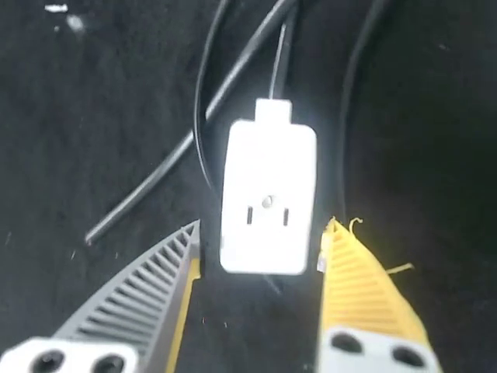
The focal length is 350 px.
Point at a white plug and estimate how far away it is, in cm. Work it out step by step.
Pixel: (269, 170)
Endpoints: (263, 272), (274, 100)
Apparent span = √((274 − 263)² + (272 − 100)²) = 172 px
Physical span ≈ 5.5 cm
Depth = focal length × physical span ÷ apparent span = 350 × 5.5 ÷ 172 = 11.2 cm
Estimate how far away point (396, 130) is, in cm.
11.8
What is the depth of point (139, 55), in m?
0.12
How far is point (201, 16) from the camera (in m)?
0.11
